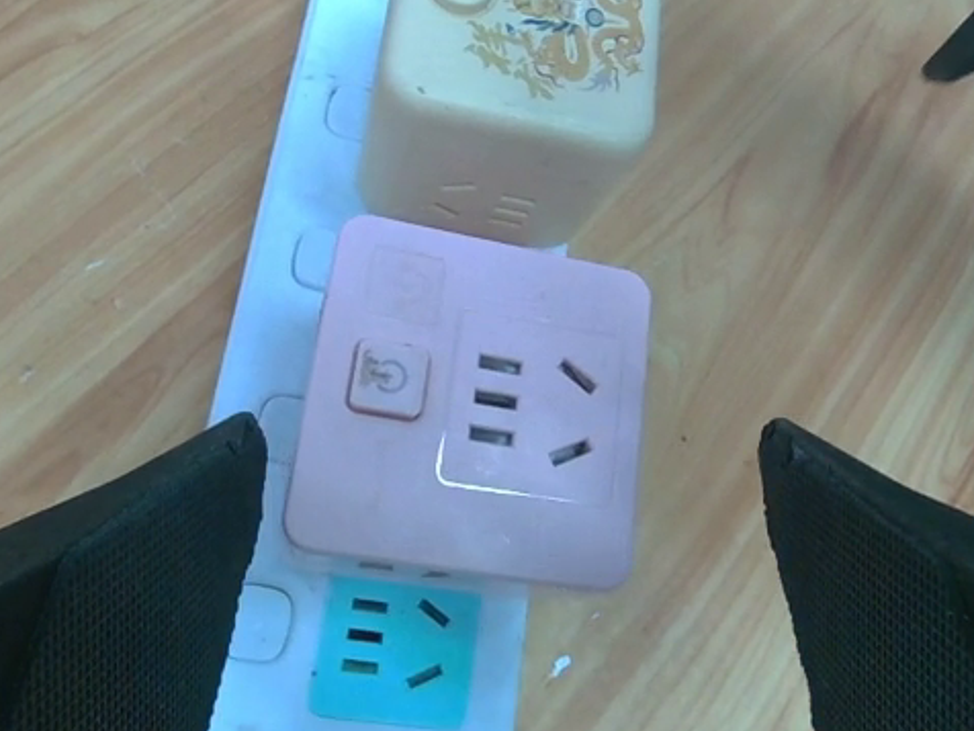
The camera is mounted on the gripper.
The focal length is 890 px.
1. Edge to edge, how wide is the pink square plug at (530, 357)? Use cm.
5.8 cm
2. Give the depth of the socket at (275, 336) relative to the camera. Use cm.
20.5 cm
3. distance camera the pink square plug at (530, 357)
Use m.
0.156 m
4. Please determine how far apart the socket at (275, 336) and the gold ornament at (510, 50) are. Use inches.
3.3 in
